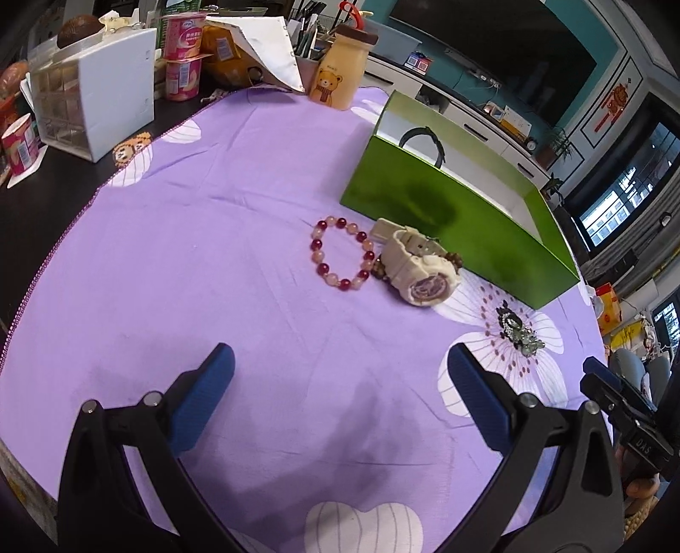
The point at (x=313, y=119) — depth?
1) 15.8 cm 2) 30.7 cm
2
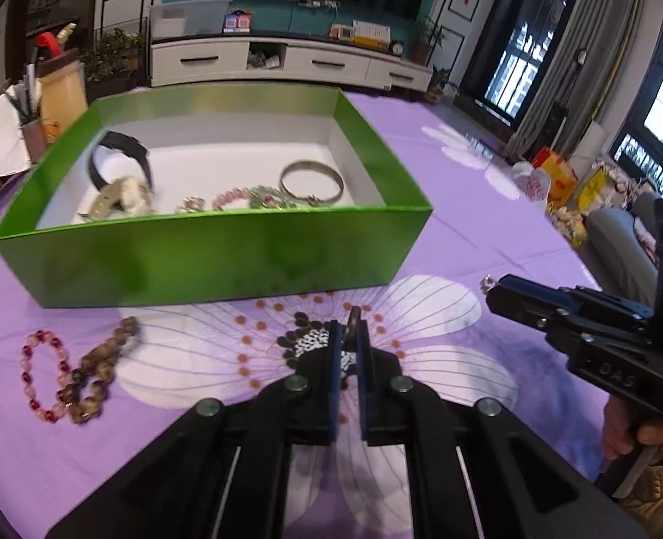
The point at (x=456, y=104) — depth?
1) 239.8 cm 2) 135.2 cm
1
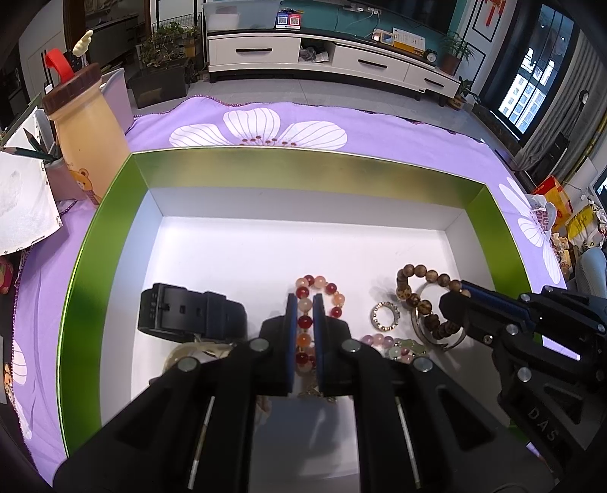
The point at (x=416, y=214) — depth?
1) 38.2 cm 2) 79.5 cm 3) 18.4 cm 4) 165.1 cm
3
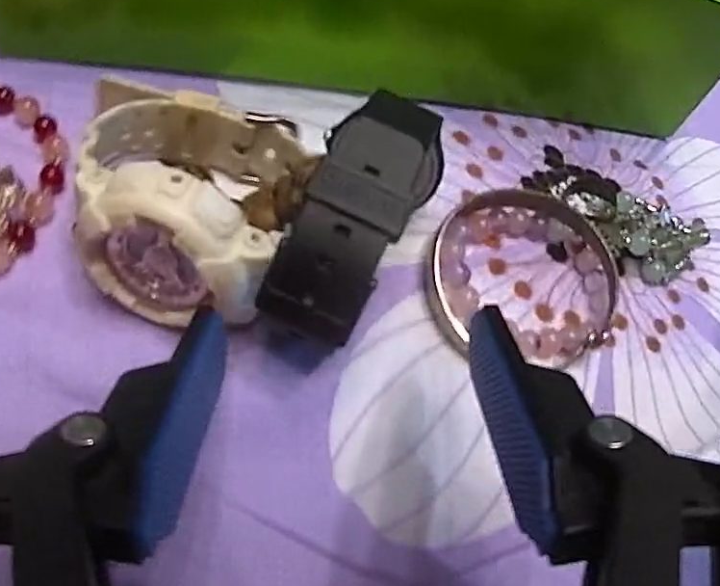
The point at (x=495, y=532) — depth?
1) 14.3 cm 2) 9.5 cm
1
